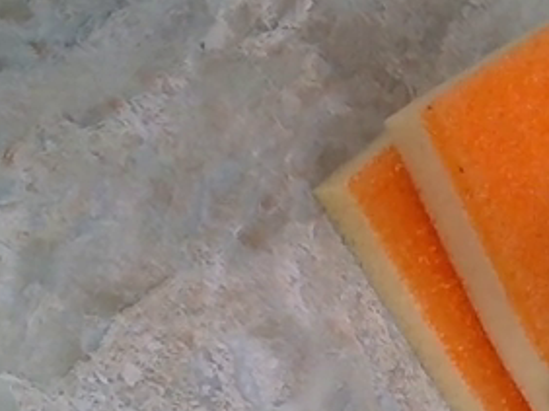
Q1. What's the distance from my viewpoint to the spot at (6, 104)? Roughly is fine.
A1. That's 0.18 metres.

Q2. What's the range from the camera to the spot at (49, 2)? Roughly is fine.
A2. It's roughly 0.19 metres from the lens.

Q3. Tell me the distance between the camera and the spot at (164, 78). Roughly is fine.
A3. Maybe 0.20 metres.

